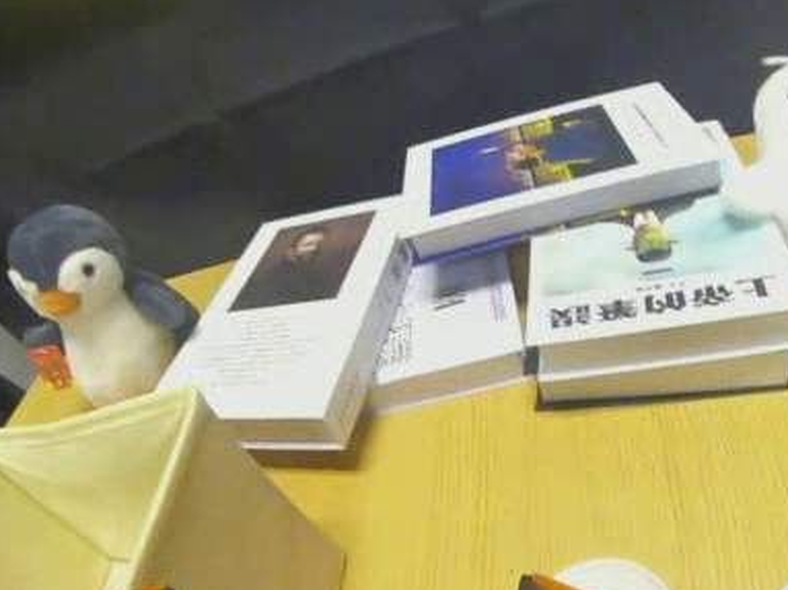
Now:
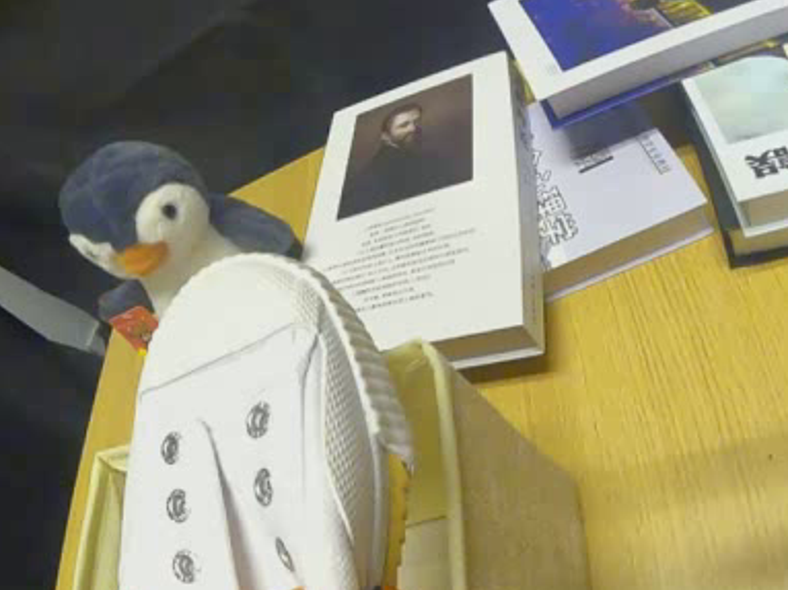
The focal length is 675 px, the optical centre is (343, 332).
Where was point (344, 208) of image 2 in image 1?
[237, 303]
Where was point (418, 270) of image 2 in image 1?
[266, 362]
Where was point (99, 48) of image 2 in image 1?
[95, 120]
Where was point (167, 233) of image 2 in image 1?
[82, 287]
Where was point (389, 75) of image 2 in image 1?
[317, 198]
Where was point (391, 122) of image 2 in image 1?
[301, 240]
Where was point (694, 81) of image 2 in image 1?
[541, 239]
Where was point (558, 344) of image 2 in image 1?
[368, 449]
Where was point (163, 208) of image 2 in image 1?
[83, 266]
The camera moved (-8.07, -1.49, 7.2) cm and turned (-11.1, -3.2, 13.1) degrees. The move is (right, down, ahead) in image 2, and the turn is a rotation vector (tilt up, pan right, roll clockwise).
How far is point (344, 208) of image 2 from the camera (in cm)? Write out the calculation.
Match in image 1: (237, 303)
Lens distortion: too large to triangulate
Depth by eye: about 49.9 cm
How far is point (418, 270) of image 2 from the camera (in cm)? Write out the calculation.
Match in image 1: (266, 362)
Lens distortion: too large to triangulate
Depth by eye: about 41.3 cm
